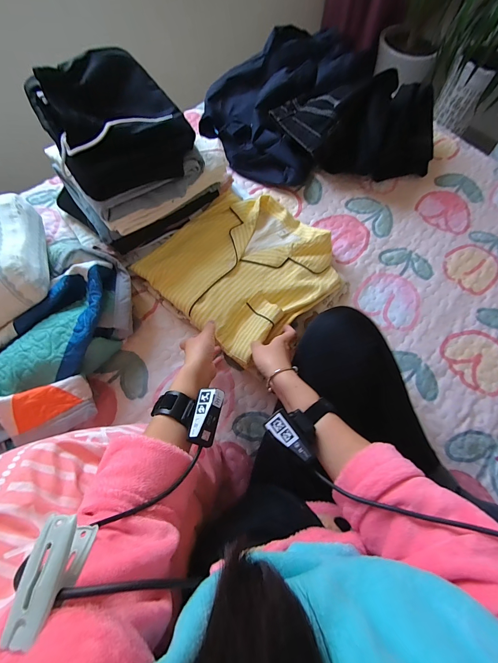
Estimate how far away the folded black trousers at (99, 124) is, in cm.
52.4
